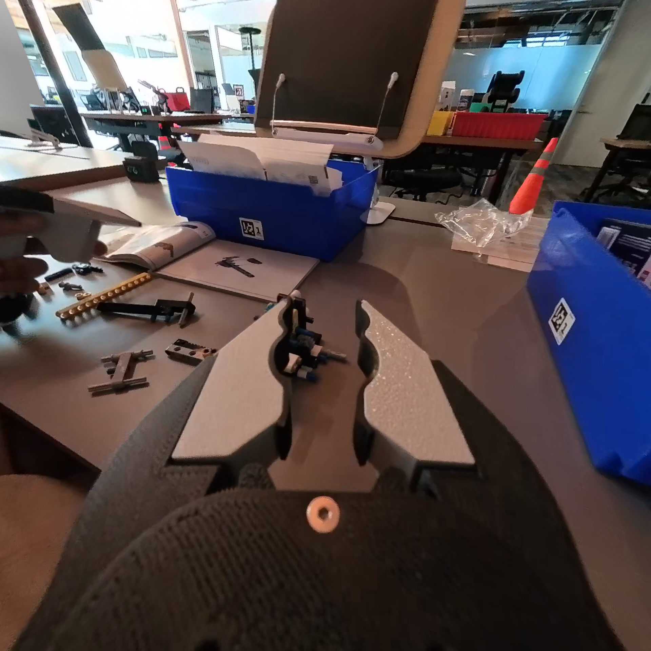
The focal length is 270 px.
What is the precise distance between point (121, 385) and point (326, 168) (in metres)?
0.298

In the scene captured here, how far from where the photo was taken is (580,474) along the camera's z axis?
0.577 feet

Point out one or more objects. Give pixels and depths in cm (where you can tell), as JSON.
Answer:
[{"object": "blue bin", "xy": [281, 211], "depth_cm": 37.7}, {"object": "clear plastic bag", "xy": [482, 222]}, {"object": "black sub-assembly", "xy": [148, 310], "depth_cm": 28.5}, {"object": "long yellow beam", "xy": [105, 296], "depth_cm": 31.3}, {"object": "booklet", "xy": [243, 269], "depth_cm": 37.0}]

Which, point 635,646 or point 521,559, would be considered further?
point 635,646

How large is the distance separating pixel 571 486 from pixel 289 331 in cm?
20.1

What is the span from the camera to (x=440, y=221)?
55.1 cm

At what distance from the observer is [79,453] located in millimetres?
177

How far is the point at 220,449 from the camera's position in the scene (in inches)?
2.54

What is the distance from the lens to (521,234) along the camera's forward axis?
0.511 meters

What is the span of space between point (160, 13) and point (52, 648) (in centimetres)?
774.2

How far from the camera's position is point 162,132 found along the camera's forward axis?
7.038 feet

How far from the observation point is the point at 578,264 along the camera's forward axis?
240 mm

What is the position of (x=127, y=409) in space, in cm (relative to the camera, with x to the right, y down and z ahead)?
(-14.8, 6.2, 20.4)

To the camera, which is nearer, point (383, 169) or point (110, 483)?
point (110, 483)

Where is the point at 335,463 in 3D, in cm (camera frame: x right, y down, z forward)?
(0.6, 9.0, 17.7)

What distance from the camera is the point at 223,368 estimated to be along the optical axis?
0.288 feet

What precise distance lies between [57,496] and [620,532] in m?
0.322

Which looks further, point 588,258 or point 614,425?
point 588,258
